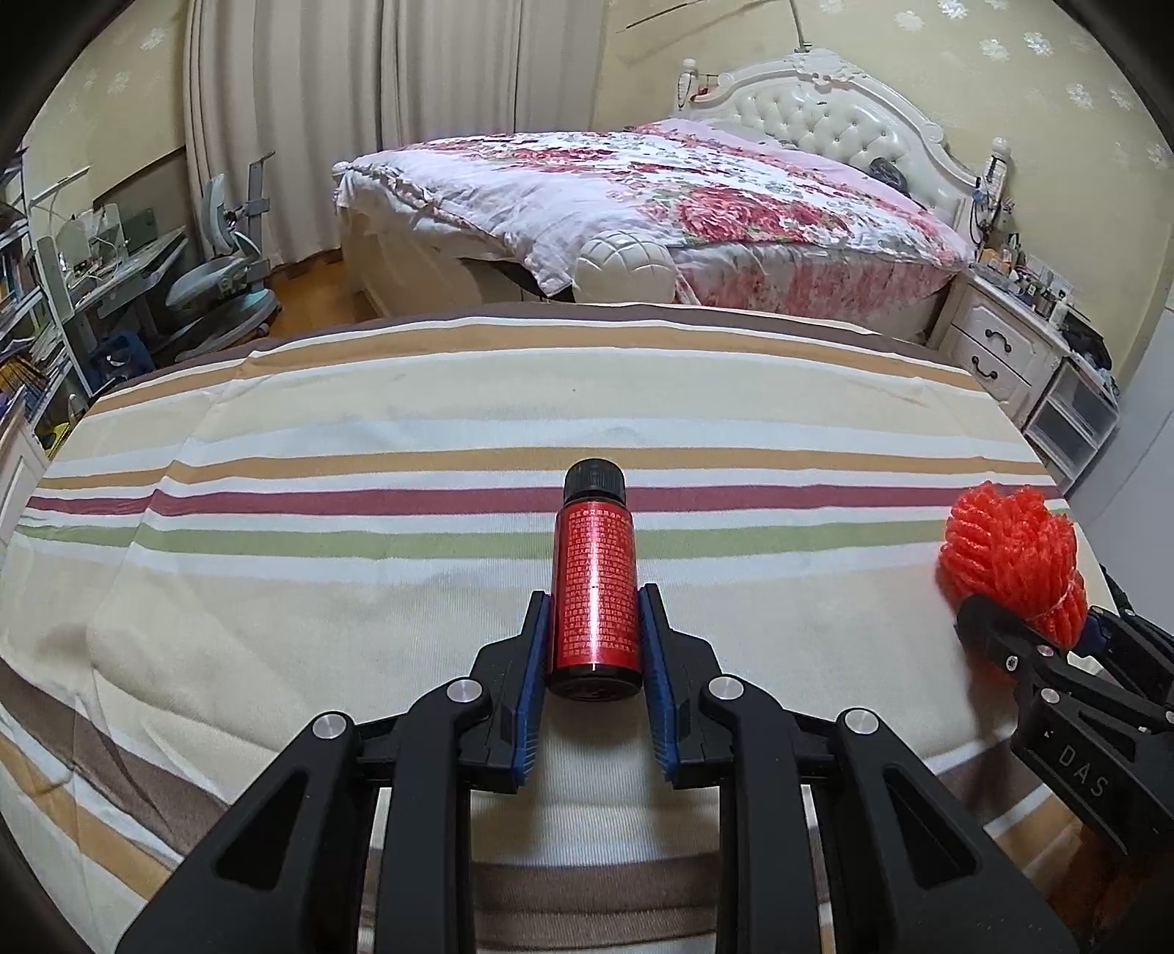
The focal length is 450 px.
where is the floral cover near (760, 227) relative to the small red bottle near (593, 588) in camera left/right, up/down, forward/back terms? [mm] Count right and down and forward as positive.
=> 227, -385, 399
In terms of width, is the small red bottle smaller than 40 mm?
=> Yes.
